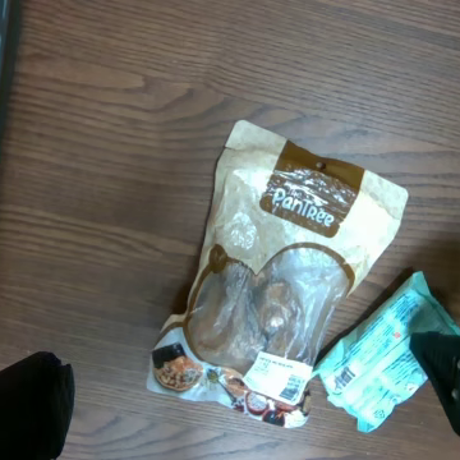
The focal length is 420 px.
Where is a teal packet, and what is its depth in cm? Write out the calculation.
Location: (371, 372)
Edge pixels: (335, 405), (441, 306)
Size in the image = √((441 - 335)² + (405 - 306)²) = 145 px
Real size ≈ 12.3 cm
Distance = focal length × real size / size in the image = 420 × 12.3 / 145 = 35.6 cm
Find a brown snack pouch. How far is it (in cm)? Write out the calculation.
Location: (306, 211)
Edge pixels: (223, 404), (323, 159)
Size in the image = √((323 - 223)² + (404 - 159)²) = 265 px
Real size ≈ 21.4 cm
Distance = focal length × real size / size in the image = 420 × 21.4 / 265 = 33.9 cm
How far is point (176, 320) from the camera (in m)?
0.332
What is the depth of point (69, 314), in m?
0.346
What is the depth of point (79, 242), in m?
0.341
